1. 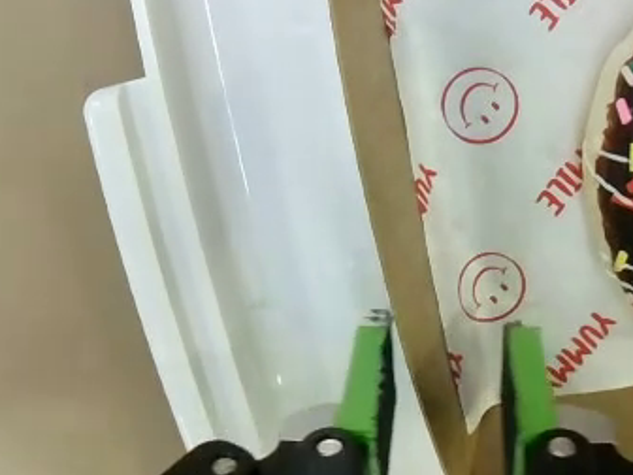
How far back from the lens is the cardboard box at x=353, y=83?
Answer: 13.2cm
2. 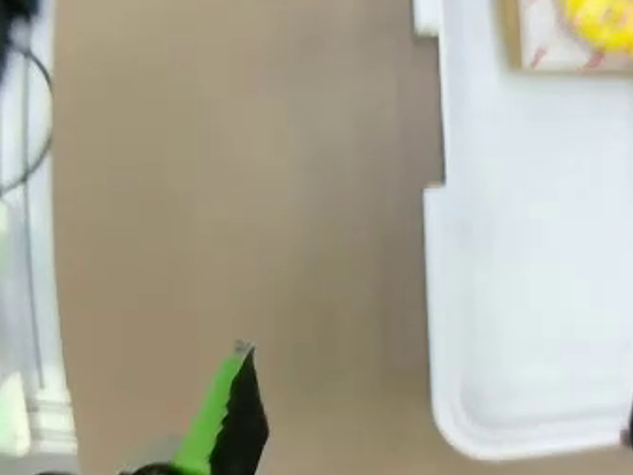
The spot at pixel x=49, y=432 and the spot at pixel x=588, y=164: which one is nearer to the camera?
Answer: The spot at pixel x=588, y=164
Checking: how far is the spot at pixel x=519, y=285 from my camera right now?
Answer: 43.6cm
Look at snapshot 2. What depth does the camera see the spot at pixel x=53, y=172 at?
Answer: 46.0cm
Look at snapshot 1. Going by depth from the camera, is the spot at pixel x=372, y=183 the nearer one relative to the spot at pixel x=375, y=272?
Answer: Yes
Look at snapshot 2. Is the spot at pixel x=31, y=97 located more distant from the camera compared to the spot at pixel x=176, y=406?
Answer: Yes
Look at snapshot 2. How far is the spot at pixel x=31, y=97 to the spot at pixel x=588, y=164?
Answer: 49.3cm
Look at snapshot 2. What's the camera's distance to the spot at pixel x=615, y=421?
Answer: 42.7cm
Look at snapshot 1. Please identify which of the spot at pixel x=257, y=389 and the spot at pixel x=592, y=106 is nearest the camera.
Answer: The spot at pixel x=592, y=106
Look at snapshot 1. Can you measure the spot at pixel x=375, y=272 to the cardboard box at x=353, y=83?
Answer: 5.1cm
